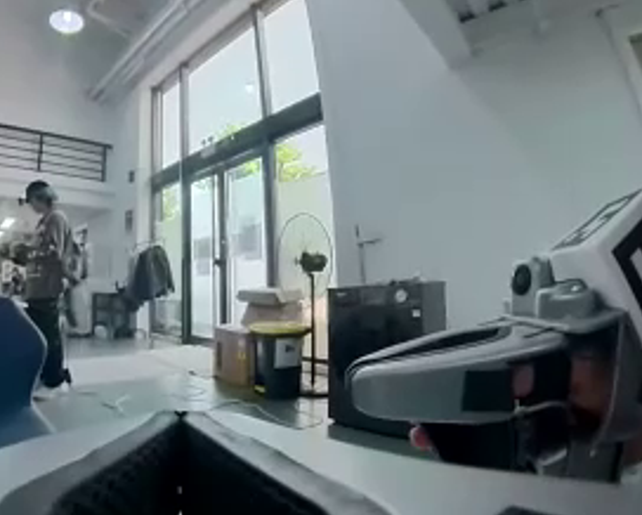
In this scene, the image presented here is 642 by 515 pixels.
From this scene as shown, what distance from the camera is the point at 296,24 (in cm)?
404.2

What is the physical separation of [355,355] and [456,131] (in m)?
1.738

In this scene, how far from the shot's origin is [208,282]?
4.612 meters

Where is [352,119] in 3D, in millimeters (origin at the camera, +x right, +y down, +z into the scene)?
(322, -1196, 3135)

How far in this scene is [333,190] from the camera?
3225mm

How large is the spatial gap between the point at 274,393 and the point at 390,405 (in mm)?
2669

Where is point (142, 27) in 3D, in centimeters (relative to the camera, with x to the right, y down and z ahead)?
(-260.6, -381.4, 460.5)

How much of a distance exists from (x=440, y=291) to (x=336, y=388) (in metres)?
0.879

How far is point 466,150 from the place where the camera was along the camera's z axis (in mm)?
2633

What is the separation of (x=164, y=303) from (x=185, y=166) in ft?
7.059

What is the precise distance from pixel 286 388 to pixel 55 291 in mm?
1948

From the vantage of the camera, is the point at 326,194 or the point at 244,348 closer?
the point at 244,348

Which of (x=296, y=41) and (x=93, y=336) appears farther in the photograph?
(x=93, y=336)

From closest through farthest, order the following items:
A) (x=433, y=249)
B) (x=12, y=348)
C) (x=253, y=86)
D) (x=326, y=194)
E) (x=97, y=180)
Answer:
(x=12, y=348) < (x=433, y=249) < (x=326, y=194) < (x=253, y=86) < (x=97, y=180)

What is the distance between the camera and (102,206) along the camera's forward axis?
546.2 cm

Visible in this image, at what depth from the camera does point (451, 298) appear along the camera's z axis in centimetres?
268.2

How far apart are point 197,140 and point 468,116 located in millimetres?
3753

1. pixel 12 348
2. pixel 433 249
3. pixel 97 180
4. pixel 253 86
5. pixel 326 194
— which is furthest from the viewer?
pixel 97 180

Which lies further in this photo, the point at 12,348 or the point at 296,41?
the point at 296,41

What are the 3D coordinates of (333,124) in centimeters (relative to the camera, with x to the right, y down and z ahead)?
(16.1, -120.1, 323.7)

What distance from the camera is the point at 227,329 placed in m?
3.152

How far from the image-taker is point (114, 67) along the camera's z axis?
481.0 cm

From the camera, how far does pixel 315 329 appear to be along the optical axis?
307.1cm
